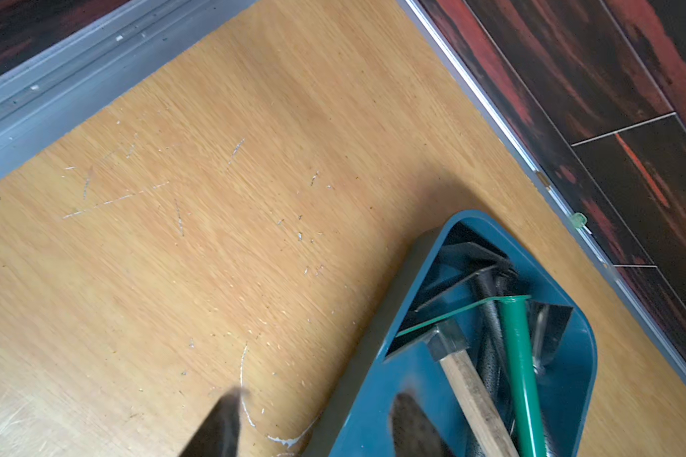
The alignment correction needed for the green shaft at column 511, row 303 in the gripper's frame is 20.0 cm right and 12.8 cm down.
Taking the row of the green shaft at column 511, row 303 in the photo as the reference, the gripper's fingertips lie below it.
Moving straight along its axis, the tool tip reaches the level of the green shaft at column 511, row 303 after 19.5 cm.
